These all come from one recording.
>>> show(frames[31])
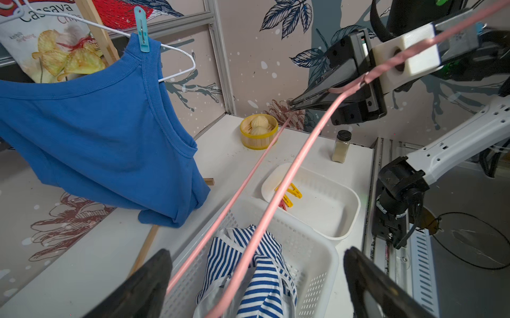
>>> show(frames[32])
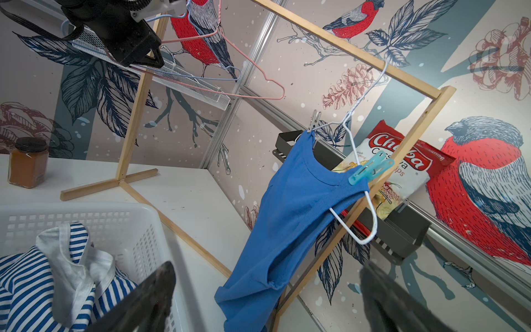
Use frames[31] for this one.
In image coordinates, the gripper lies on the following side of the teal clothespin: right.
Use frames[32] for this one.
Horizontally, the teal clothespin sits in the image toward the right.
